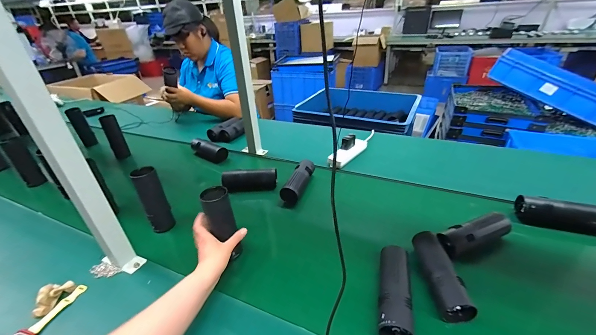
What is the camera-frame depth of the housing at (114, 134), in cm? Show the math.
Opposite edges: (105, 115), (125, 158)
True size parallel to the image plane ≈ 18.3 cm
Apparent size = sqrt((125 - 105)^2 + (158 - 115)^2) = 47 px
Focal length ≈ 260 px
Depth = focal length * true size / apparent size = 260 * 18.3 / 47 = 101.2 cm
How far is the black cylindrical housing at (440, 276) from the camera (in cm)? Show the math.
Opposite edges: (417, 233), (464, 321)
True size parallel to the image plane ≈ 19.0 cm
Apparent size = sqrt((464 - 417)^2 + (321 - 233)^2) = 100 px
Depth = focal length * true size / apparent size = 260 * 19.0 / 100 = 49.4 cm
